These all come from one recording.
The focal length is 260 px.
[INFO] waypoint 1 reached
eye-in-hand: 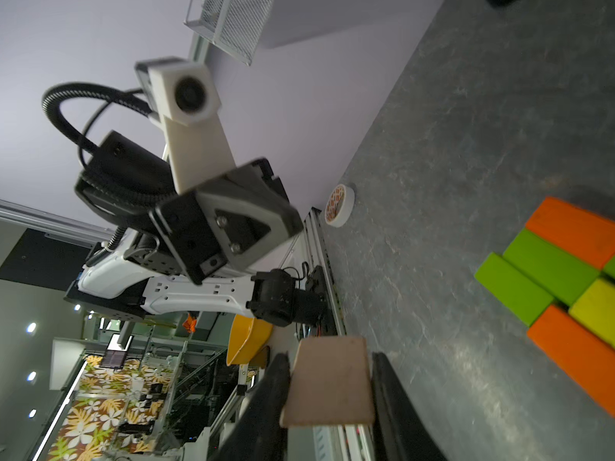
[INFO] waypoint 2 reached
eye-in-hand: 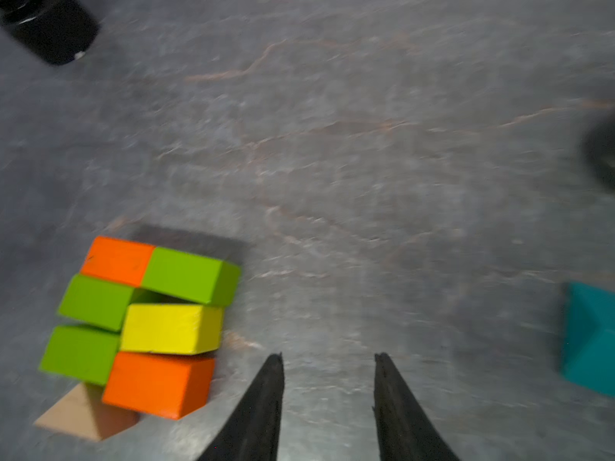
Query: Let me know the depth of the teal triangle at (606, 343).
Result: 13.1 cm.
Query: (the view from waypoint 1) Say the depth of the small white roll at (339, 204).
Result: 58.7 cm.
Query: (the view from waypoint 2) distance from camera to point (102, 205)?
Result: 27.7 cm.
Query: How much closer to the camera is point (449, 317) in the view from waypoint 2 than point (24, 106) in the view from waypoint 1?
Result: 39.4 cm.
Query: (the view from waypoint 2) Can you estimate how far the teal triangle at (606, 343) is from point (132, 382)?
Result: 28.6 cm.
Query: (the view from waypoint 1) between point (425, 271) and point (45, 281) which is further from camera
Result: Point (45, 281).
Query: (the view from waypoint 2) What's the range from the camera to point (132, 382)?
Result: 18.2 cm.
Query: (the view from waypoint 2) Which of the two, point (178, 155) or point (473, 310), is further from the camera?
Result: Point (178, 155).
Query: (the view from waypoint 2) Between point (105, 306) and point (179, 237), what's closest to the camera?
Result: Point (105, 306).
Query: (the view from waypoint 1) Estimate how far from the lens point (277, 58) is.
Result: 56.3 cm.
